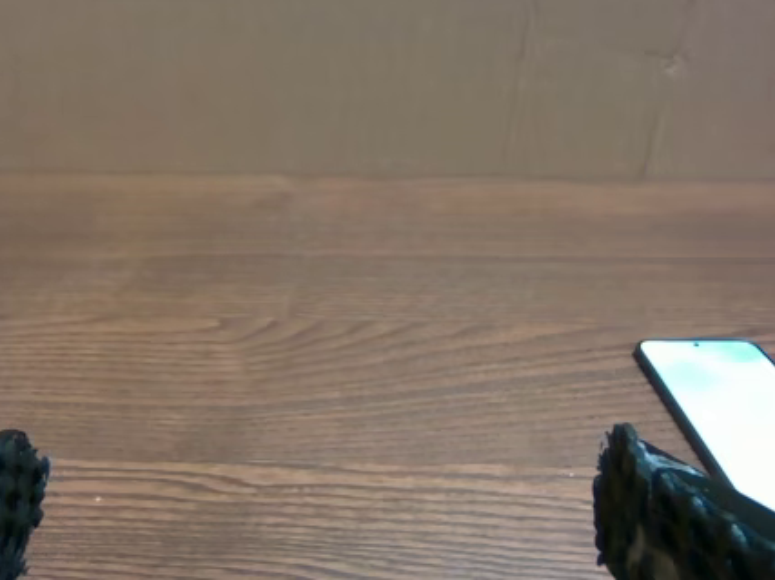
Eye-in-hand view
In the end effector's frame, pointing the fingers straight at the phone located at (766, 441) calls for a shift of 0.226 m to the right and 0.146 m down.
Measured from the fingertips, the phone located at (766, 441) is 0.311 m away.
